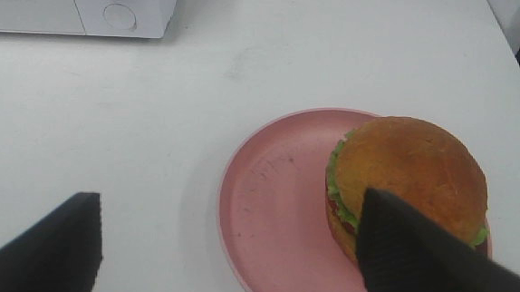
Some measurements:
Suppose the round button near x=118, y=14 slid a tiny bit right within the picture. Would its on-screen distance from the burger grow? no
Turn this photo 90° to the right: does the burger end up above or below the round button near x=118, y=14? below
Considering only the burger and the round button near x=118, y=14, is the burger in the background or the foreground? the foreground
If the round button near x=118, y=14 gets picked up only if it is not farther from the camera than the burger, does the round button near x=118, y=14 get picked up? no
